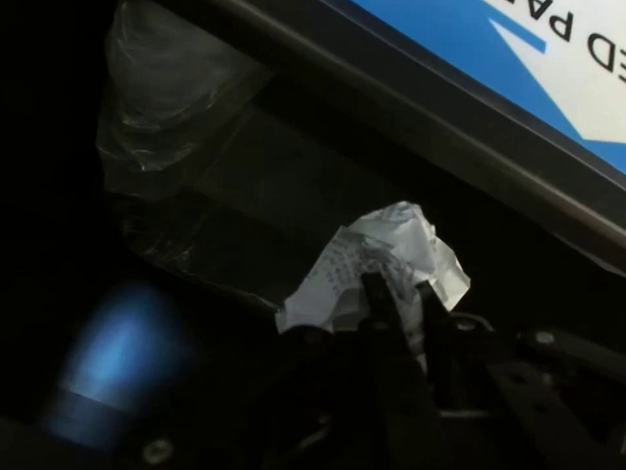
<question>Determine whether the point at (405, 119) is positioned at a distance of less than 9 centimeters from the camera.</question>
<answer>no</answer>
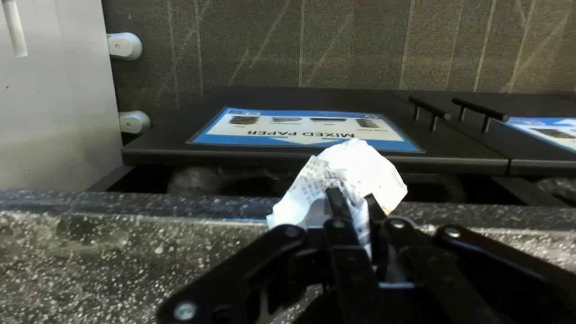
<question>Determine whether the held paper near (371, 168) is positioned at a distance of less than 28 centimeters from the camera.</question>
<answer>yes</answer>
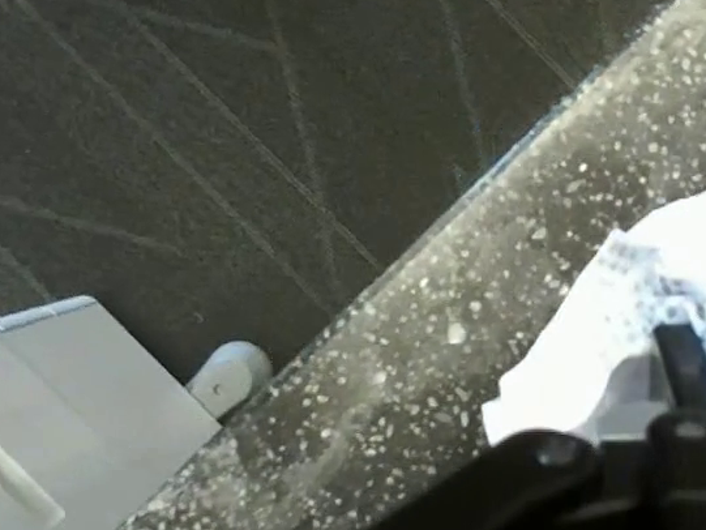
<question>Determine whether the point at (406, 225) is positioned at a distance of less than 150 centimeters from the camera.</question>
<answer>yes</answer>
